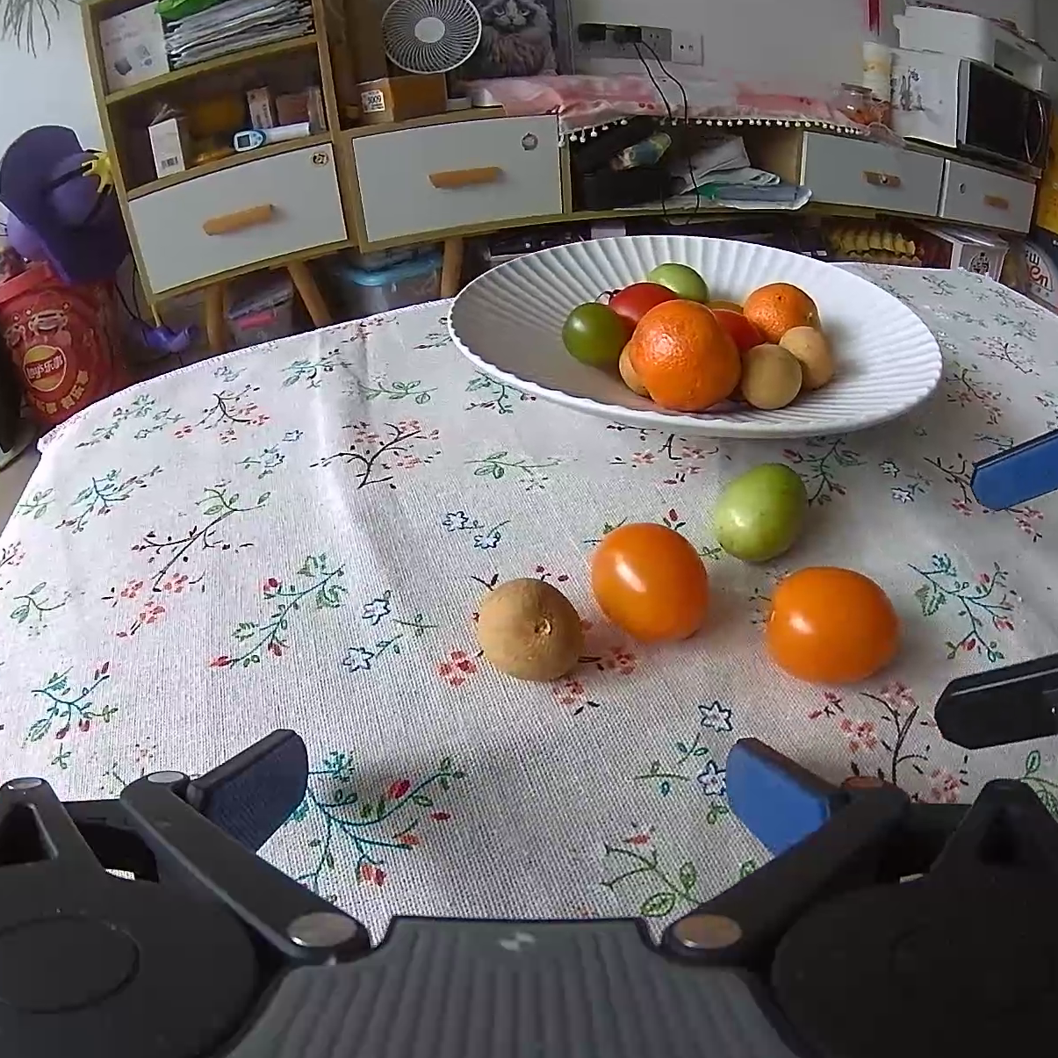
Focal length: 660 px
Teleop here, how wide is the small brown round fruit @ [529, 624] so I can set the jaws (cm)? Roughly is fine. Somewhere near 3 cm.
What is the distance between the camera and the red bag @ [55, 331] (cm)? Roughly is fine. About 90 cm.
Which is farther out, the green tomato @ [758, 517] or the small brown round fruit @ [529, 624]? The green tomato, I'd say.
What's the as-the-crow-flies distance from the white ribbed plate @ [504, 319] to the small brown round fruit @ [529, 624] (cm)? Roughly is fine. I'd say 17 cm.
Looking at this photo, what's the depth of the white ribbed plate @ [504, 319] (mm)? Looks like 269 mm.
